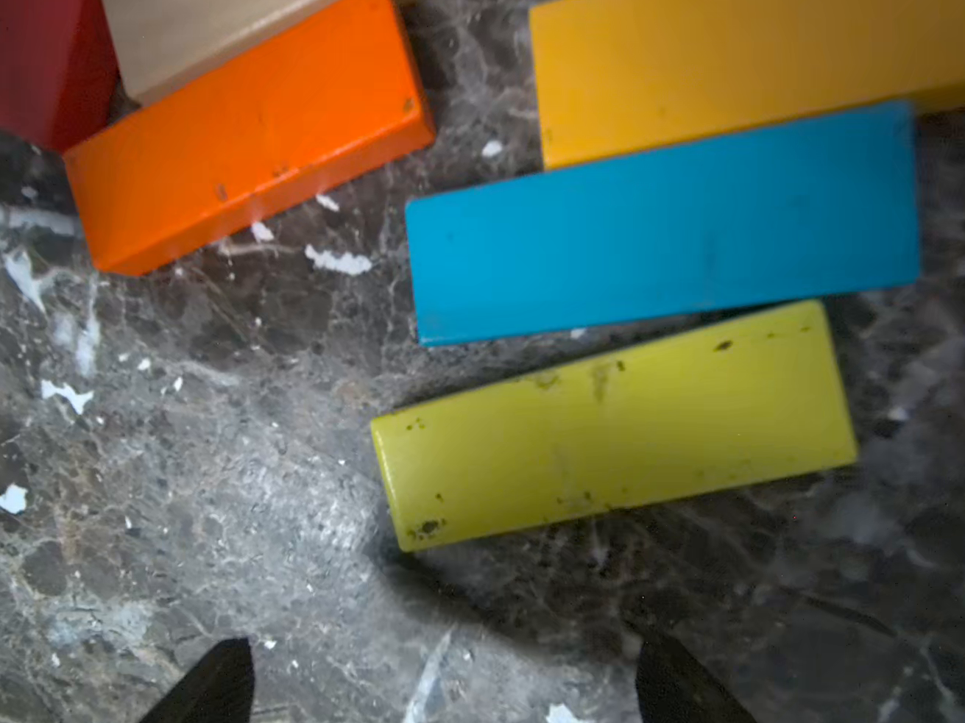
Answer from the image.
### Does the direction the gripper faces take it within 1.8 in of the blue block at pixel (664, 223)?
No

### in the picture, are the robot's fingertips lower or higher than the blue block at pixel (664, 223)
Lower

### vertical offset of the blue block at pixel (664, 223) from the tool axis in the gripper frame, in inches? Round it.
3 up

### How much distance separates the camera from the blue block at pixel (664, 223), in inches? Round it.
4

